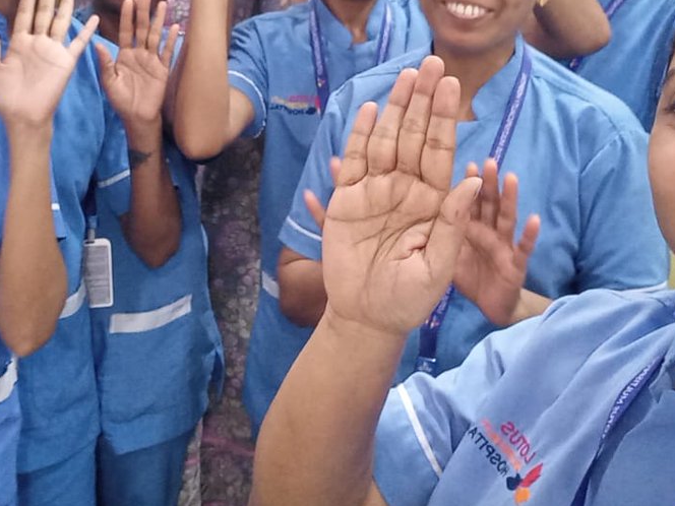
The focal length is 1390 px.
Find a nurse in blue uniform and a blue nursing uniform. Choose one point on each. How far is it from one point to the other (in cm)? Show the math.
Nurse in blue uniform: at (293, 42), depth ~ 202.2 cm
Blue nursing uniform: at (292, 137), depth ~ 197.1 cm
Offset in the image plane ~ 13.5 cm
Depth offset = 202.2 - 197.1 = 5.1 cm
Straight-line distance = sqrt(offset in the image plane**2 + depth offset**2) = sqrt(13.5**2 + 5.1**2) = 14.4 cm
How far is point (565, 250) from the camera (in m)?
1.599
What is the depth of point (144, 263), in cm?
189.6
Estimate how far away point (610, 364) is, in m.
1.280
